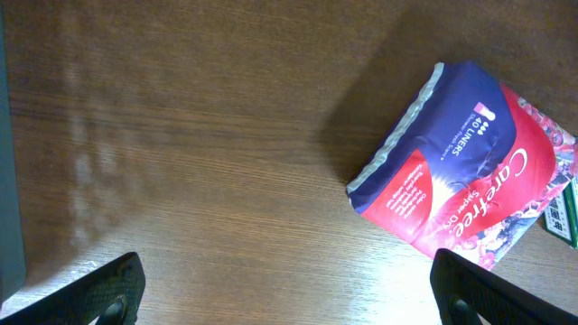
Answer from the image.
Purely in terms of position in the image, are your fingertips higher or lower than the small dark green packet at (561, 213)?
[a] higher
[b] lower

[b]

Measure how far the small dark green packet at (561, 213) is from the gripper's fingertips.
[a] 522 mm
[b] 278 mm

[b]

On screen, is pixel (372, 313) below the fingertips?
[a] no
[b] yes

[b]

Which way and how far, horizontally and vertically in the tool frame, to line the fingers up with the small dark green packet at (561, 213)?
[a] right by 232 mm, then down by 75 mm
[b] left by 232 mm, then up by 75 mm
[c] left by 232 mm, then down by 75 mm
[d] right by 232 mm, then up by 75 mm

[a]

